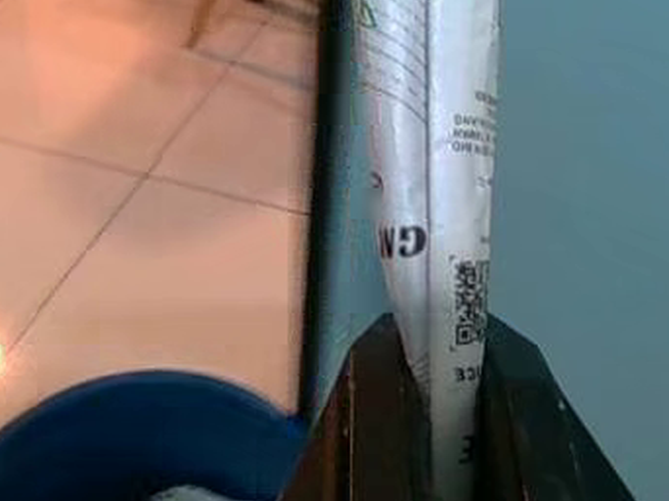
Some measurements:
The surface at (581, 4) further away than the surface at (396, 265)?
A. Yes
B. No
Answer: A
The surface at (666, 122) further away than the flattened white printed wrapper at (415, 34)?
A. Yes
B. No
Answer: A
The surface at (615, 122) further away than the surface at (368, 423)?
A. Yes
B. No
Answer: A
